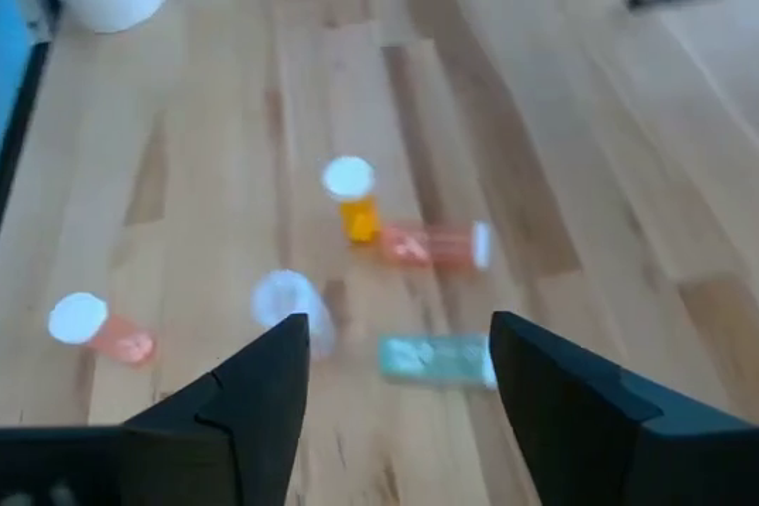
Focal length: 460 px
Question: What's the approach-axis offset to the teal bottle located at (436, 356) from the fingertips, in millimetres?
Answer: 126

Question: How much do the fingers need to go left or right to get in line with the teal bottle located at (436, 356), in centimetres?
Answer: 3.0 right

